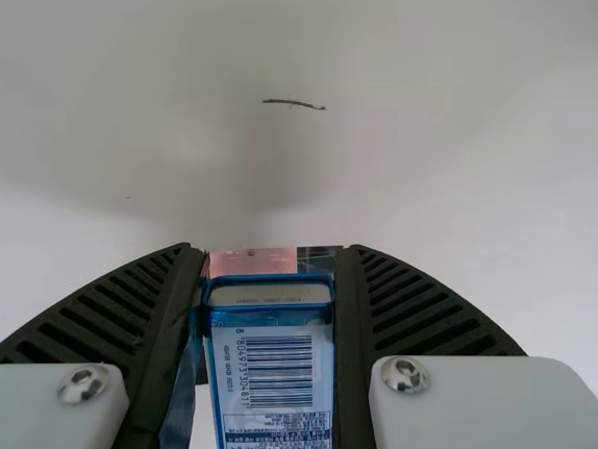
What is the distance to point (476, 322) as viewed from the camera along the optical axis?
0.284 ft

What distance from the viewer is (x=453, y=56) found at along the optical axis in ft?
0.50

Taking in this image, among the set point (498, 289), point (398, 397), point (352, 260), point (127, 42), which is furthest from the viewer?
point (498, 289)

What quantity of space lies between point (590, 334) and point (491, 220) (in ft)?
0.30

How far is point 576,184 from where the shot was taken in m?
0.18

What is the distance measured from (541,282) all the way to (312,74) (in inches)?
5.64

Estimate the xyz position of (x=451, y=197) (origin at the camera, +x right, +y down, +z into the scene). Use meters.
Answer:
(0.064, -0.011, 0.169)

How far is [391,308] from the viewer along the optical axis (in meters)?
0.09

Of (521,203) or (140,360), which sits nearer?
(140,360)

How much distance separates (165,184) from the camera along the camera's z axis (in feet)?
0.49

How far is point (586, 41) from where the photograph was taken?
0.16 m

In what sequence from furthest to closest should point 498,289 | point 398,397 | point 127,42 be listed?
point 498,289
point 127,42
point 398,397

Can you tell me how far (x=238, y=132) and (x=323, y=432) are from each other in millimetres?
103

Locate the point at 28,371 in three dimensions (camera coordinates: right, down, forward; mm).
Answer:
(-45, 24, 66)

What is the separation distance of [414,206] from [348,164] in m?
0.03

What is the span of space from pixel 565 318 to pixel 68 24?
0.799ft

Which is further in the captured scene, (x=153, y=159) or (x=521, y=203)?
(x=521, y=203)

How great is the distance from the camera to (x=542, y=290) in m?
0.19

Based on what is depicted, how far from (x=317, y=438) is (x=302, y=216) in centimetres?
7.8

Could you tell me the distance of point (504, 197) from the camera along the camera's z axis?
17.3 centimetres

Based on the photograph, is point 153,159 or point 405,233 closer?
point 153,159

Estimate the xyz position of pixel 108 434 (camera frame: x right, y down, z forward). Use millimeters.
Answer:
(-29, 32, 61)

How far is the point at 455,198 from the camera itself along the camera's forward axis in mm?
169
